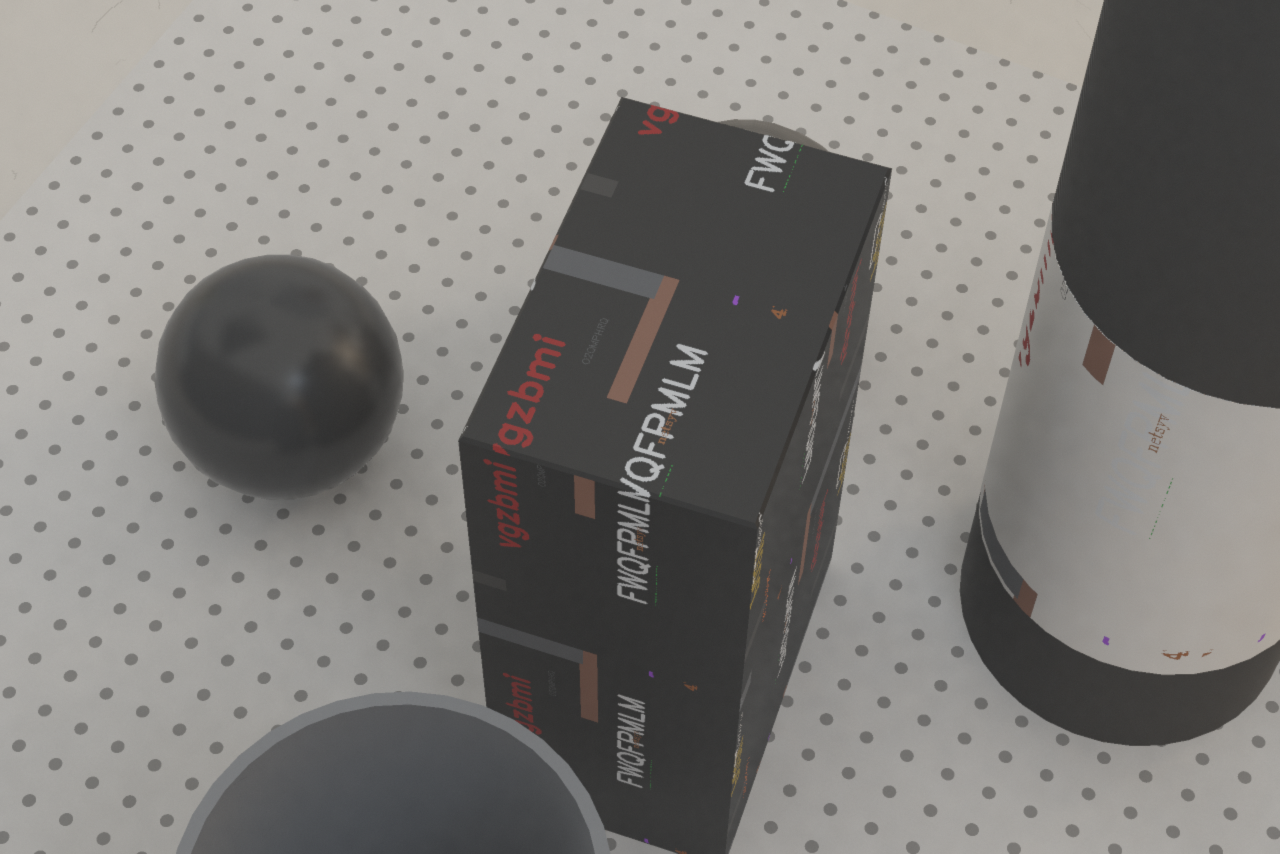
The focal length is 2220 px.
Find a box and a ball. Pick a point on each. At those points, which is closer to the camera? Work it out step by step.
Box: pixel (671, 461), depth ≈ 43.3 cm
Ball: pixel (279, 376), depth ≈ 57.1 cm
Depths: 43.3 < 57.1
Closer: box
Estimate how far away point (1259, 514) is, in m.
0.487
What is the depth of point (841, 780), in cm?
57.5
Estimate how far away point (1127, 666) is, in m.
0.548
